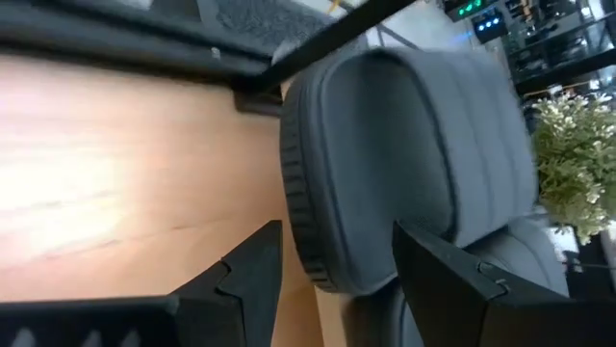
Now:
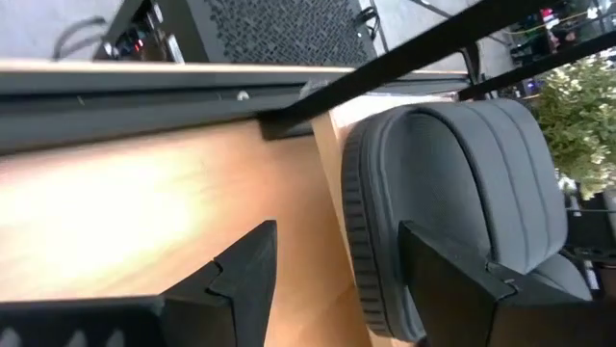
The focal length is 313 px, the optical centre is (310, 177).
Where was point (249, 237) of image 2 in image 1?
on the gripper
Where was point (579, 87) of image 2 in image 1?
[574, 124]
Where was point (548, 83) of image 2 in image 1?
[543, 119]
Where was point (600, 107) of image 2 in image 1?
[593, 144]
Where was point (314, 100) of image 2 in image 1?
[284, 63]
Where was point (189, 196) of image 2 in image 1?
[143, 140]
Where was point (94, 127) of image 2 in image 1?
[41, 30]
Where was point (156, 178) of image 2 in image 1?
[110, 114]
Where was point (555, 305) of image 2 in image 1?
on the gripper
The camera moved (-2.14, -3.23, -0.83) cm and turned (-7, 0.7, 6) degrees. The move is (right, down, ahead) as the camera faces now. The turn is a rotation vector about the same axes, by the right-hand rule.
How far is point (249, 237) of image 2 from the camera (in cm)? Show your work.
Match in image 1: it moves with the camera, so can't triangulate
Depth ≈ 9.0 cm
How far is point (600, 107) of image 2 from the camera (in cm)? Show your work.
Match in image 1: (593, 144)
Lens distortion: small
Corrected for the turn = (593, 144) rotated by (7, -0.7, -6) degrees = (586, 75)
Disparity in y = 75 - 107 = -32 px
Pixels from centre = 75 - 177 = -102 px
Depth = (focal length × move down - pixels from centre × move ahead) / disparity = (313 × (-3.23) - (-102) × (-0.83)) / (-32) = (-1010.99 - 84.66) / (-32) = -1095.65 / (-32) = 34.2 cm
